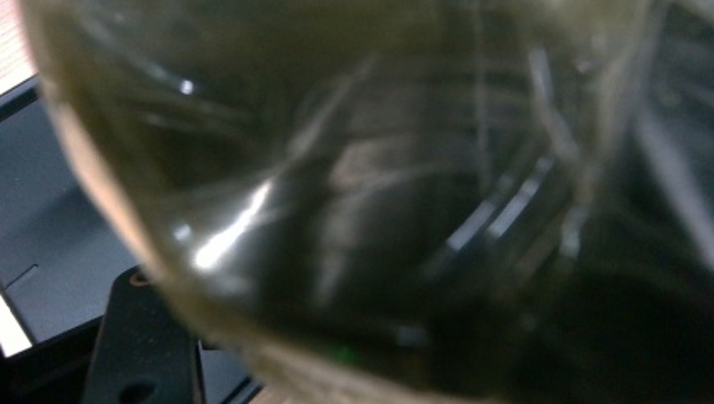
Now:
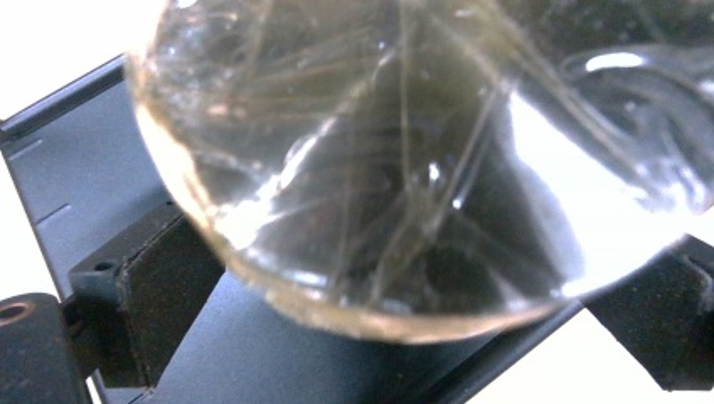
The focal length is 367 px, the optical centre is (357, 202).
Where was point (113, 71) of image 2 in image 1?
[30, 90]
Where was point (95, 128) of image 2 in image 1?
[16, 140]
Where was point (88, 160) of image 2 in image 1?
[12, 168]
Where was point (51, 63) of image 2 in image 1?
out of view
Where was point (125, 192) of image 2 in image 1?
[52, 190]
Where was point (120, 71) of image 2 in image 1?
[37, 90]
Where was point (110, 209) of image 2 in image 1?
[38, 206]
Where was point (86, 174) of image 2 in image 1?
[12, 179]
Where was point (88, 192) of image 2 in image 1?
[15, 195]
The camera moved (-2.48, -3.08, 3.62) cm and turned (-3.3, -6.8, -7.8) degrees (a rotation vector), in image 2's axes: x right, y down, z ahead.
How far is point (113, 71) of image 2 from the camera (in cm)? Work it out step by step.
Same point in image 1: (30, 90)
Lens distortion: small
Corrected for the turn = (30, 90) rotated by (3.3, 6.8, 7.8) degrees = (113, 40)
Parallax in y = 40 - 71 = -31 px
Pixels from centre = 40 - 202 = -162 px
Depth = (focal length * move down - pixels from centre * move ahead) / parallax = (367 * (-3.08) - (-162) * 3.62) / (-31) = (-1130.36 - (-586.44)) / (-31) = -543.92 / (-31) = 17.5 cm
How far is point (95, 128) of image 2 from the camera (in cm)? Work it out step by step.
Same point in image 1: (16, 140)
Lens distortion: small
Corrected for the turn = (16, 140) rotated by (3.3, 6.8, 7.8) degrees = (97, 85)
Parallax in y = 85 - 128 = -43 px
Pixels from centre = 85 - 202 = -117 px
Depth = (focal length * move down - pixels from centre * move ahead) / parallax = (367 * (-3.08) - (-117) * 3.62) / (-43) = (-1130.36 - (-423.54)) / (-43) = -706.82 / (-43) = 16.4 cm
